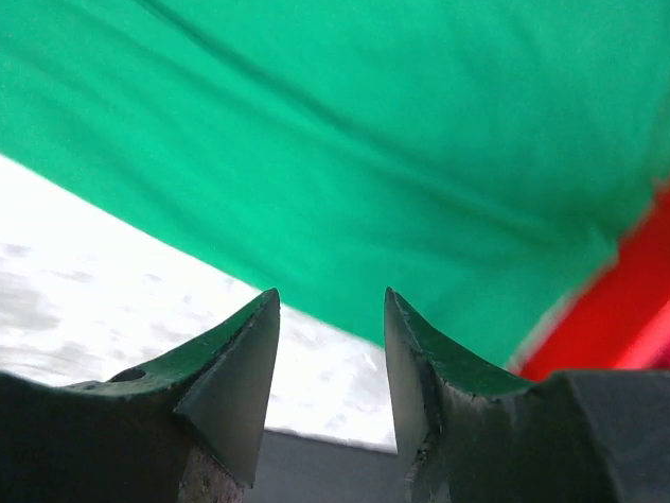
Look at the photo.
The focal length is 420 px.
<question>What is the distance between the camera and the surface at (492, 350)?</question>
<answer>Approximately 285 millimeters.</answer>
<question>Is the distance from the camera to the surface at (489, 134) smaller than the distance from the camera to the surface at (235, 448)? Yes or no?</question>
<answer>no</answer>
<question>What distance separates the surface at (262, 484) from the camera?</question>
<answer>It's 326 millimeters away.</answer>
